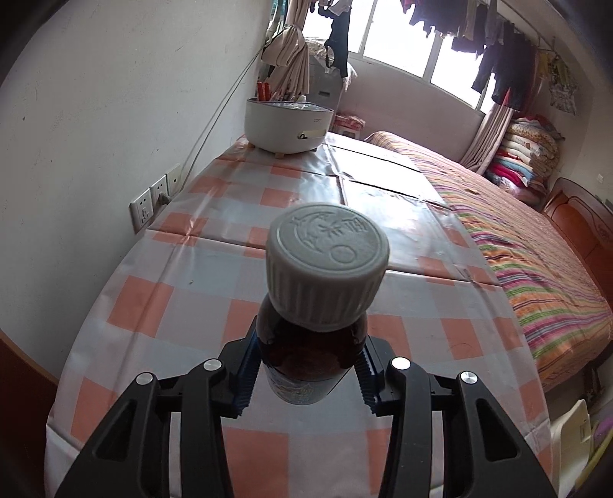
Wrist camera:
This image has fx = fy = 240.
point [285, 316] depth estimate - 6.3 centimeters.
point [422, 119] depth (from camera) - 203.3 centimeters.
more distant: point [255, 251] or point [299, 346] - Point [255, 251].
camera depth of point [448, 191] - 63.1 centimeters.
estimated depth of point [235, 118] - 100.3 centimeters.
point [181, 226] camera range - 25.8 centimeters.
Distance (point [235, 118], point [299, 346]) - 125.0 centimeters.
